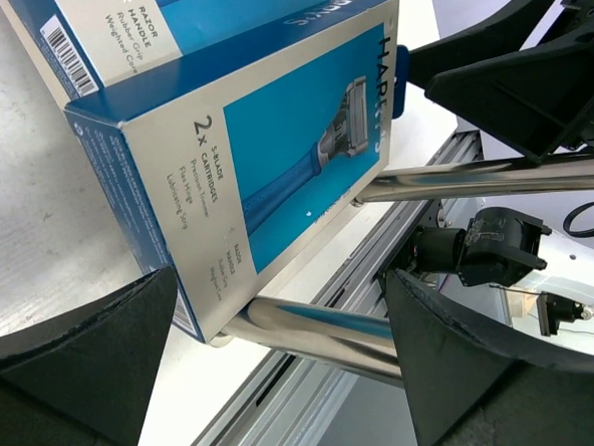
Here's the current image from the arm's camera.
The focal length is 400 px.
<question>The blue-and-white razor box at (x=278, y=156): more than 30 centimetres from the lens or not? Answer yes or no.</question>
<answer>no</answer>
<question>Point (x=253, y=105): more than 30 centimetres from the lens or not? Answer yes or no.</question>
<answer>no</answer>
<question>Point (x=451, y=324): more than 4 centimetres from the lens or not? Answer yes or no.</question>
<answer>yes</answer>
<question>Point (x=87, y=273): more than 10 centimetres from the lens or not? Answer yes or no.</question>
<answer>yes</answer>
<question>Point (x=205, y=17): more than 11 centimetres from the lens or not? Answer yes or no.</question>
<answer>yes</answer>
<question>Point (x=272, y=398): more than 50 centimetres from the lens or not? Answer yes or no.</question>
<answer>no</answer>
